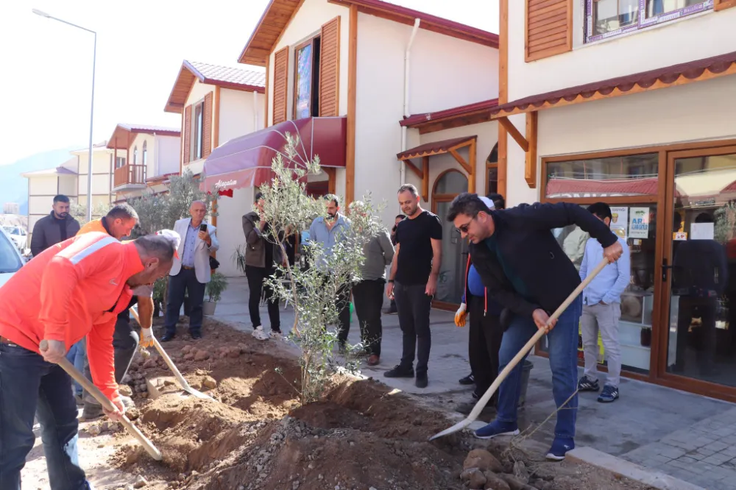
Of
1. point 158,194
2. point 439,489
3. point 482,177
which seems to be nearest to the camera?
point 439,489

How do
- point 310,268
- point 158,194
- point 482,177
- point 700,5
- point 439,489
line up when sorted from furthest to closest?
point 158,194
point 482,177
point 700,5
point 310,268
point 439,489

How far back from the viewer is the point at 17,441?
289 cm

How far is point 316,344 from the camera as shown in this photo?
450cm

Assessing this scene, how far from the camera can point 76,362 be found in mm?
5324

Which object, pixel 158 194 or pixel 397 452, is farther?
pixel 158 194

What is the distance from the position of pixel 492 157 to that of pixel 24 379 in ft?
27.0

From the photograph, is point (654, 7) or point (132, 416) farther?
point (654, 7)

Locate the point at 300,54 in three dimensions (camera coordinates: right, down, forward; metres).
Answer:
(-1.54, -4.36, 13.05)

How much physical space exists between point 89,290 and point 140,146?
28910 mm

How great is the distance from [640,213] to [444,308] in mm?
5145

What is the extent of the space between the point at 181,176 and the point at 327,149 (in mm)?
2720

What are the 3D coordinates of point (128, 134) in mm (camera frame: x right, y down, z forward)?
(-12632, -5841, 30141)

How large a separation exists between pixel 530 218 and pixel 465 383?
2398mm

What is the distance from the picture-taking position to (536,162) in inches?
273

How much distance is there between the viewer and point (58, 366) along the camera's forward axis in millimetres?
3148

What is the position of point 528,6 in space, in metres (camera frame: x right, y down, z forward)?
(1.99, -2.94, 7.06)

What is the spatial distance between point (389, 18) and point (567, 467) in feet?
31.1

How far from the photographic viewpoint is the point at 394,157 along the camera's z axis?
11289 mm

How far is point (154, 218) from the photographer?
10.2 m

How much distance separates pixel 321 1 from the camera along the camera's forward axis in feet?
39.0

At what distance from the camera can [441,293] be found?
1080 centimetres

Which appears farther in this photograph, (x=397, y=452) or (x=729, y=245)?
(x=729, y=245)
